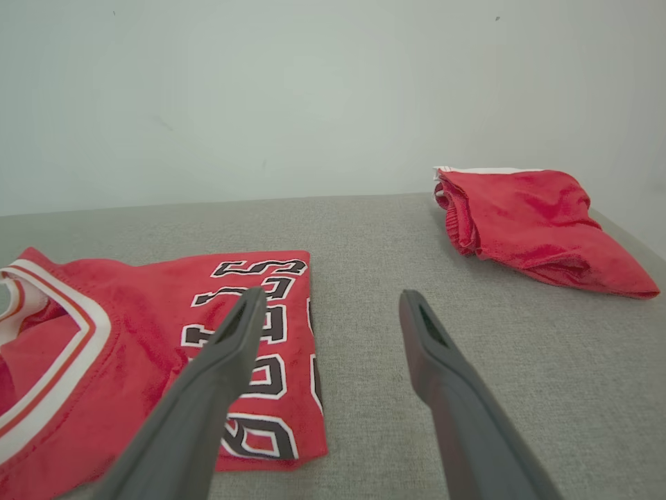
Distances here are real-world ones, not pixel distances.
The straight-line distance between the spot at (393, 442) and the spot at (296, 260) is 138 mm.
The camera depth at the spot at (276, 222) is 382 mm.
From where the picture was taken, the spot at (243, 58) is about 516 mm away.
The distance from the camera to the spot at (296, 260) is 260 mm.
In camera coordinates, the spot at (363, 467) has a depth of 167 mm.
